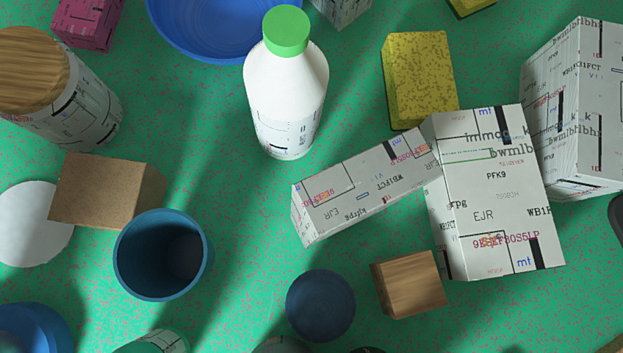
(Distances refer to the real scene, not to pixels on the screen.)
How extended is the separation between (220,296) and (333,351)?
4.93 inches

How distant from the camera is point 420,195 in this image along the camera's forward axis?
0.426m

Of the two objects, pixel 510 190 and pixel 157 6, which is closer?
pixel 510 190

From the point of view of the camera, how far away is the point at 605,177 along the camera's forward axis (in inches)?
13.32

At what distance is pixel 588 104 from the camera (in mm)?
353

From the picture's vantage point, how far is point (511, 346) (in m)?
0.396

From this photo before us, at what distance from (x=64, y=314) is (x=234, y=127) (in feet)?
0.825

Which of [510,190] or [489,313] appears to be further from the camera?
[489,313]

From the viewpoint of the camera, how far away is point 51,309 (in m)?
0.372

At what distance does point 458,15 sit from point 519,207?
0.253 m

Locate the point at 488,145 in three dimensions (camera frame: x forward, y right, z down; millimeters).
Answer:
(378, 173, -31)

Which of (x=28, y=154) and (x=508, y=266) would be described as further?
(x=28, y=154)

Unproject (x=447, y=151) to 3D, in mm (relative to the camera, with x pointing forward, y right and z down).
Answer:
(374, 132, -25)

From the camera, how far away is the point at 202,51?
0.432 meters

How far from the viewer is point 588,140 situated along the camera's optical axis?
345 mm

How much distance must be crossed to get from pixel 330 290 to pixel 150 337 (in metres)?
0.158

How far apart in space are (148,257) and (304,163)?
0.182 m

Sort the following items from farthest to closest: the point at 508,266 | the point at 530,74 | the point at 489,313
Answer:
the point at 530,74, the point at 489,313, the point at 508,266

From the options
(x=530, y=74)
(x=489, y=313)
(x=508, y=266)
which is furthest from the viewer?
(x=530, y=74)

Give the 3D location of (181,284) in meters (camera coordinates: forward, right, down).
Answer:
(0.358, -0.121, 0.100)

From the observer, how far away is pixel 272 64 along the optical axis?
10.30 inches

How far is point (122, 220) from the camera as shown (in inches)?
13.20

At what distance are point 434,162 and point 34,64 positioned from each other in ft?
1.047
